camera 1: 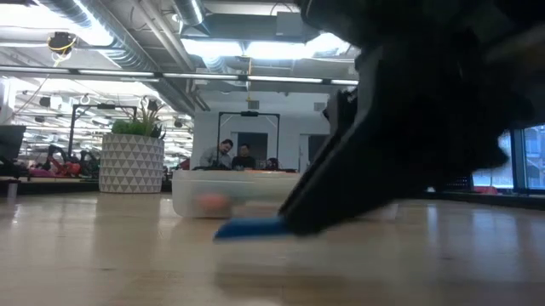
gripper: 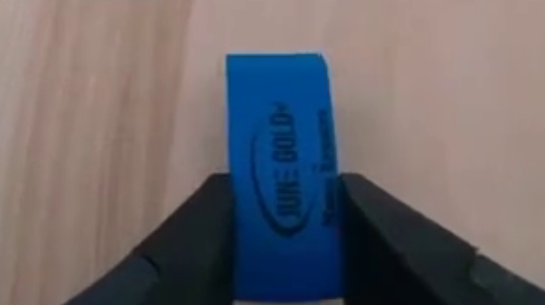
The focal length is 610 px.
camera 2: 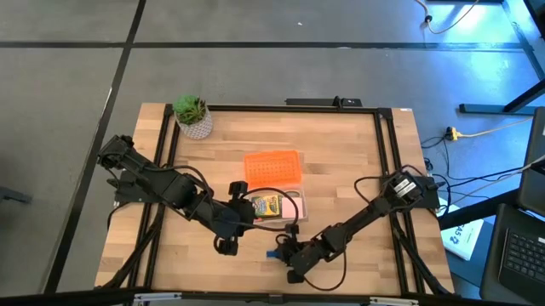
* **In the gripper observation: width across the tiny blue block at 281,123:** 2 centimeters
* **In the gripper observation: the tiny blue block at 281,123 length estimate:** 4 centimeters
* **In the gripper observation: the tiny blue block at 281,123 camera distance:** 11 centimeters
